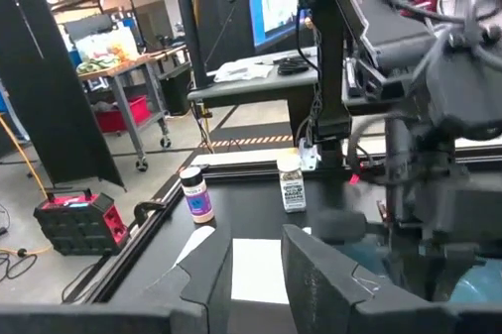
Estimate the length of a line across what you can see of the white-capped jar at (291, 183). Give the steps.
Physical size ≈ 11.2 cm
Opposite edges: (287, 155), (296, 211)
Size in the image = √((296 − 287)² + (211 − 155)²) = 57 px
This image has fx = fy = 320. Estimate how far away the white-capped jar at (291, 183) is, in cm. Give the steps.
Distance from the camera = focal length × physical size ÷ size in the image = 320 × 11.2 ÷ 57 = 62.9 cm
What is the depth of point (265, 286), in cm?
39.0
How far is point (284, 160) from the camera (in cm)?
62.2
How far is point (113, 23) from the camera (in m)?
3.499
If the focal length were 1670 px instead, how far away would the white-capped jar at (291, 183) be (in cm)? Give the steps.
Distance from the camera = focal length × physical size ÷ size in the image = 1670 × 11.2 ÷ 57 = 328.1 cm
